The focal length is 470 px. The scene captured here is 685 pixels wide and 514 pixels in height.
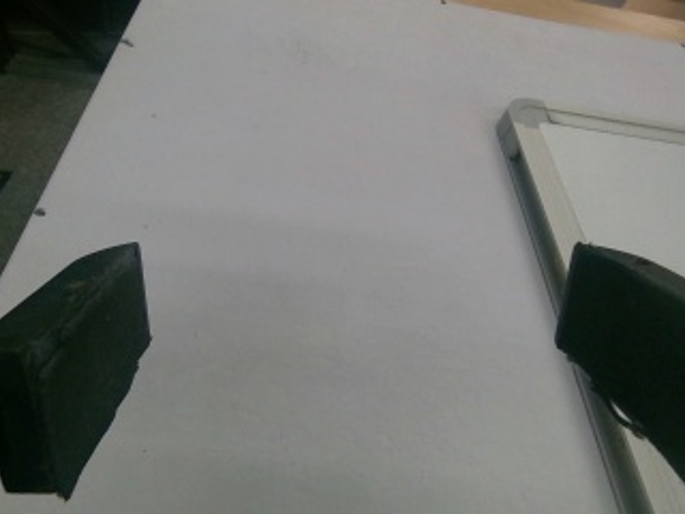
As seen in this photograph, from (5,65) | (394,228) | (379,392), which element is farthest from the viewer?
(5,65)

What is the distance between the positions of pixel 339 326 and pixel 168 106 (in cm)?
13.7

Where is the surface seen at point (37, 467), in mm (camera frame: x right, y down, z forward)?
(-40, 28, 58)

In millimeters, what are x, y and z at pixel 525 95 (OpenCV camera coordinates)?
(112, -100, 297)

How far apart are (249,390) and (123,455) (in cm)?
4.1

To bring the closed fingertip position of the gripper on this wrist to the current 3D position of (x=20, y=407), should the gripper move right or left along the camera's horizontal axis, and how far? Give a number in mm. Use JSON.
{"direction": "left", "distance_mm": 42}

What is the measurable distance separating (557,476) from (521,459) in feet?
0.04

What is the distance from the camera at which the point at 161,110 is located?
21.5 centimetres

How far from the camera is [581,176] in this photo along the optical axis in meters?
0.25

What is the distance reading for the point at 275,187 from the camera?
0.663ft

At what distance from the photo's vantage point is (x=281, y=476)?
135mm

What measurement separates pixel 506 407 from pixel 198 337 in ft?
0.36

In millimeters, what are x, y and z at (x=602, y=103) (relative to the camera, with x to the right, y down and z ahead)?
(166, -98, 311)

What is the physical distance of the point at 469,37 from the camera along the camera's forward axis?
0.33 metres

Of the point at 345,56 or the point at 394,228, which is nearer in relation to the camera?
the point at 394,228

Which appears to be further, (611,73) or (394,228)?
(611,73)

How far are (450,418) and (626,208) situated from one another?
0.15m

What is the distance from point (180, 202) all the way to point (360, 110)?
11.4 centimetres

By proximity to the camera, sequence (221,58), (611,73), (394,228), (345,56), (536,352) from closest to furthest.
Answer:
(536,352) → (394,228) → (221,58) → (345,56) → (611,73)

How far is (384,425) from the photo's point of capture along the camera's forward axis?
15.2cm

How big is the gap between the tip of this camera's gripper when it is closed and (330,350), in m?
0.06

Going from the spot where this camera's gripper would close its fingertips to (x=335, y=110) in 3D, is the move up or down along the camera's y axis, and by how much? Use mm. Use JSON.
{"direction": "up", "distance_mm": 79}

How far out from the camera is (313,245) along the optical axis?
0.19m

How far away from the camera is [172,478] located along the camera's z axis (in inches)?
5.01

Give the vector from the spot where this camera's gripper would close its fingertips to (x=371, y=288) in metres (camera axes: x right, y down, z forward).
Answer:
(0.010, 0.010, 0.071)

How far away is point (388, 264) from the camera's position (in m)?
0.19
